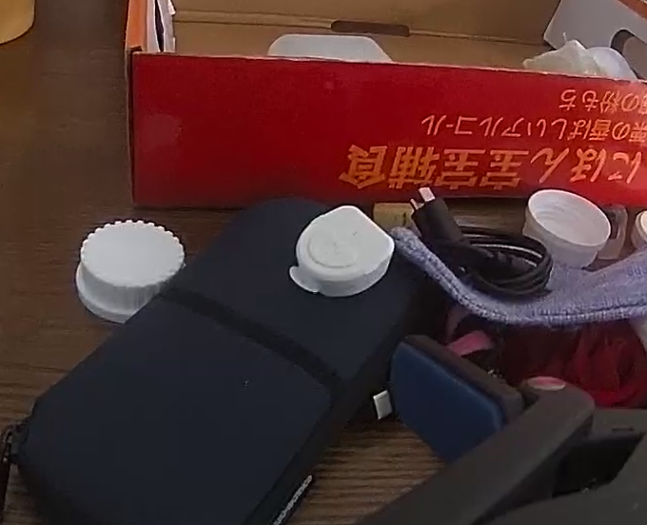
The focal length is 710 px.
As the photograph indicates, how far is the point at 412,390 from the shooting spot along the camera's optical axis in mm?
136

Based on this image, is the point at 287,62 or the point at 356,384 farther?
the point at 287,62

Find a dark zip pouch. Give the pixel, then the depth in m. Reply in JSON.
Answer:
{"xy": [220, 380], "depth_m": 0.192}

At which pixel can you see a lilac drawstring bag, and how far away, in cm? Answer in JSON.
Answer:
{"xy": [610, 285], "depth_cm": 23.0}

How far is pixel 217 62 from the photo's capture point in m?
0.250

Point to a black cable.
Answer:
(486, 262)

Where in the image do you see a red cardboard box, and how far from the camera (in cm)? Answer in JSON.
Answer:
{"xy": [439, 157], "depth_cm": 30.0}

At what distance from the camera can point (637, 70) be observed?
43.6 cm

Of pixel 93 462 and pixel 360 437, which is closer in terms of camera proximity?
pixel 93 462

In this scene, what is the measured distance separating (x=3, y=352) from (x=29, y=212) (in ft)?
0.266

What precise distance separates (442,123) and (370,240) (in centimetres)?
9.2

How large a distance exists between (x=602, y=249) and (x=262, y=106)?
17.2 cm

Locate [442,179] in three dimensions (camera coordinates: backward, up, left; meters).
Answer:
(-0.309, 0.035, -0.053)

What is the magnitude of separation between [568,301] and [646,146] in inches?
5.55

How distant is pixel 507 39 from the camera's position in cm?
52.1

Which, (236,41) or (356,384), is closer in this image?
(356,384)

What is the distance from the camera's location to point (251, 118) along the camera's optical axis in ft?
0.883

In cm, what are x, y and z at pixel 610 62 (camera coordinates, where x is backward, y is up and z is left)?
(-35.9, 10.2, -16.2)

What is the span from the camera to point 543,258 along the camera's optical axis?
0.254m

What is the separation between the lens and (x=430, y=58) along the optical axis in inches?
18.46

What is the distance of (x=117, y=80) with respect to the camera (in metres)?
0.385
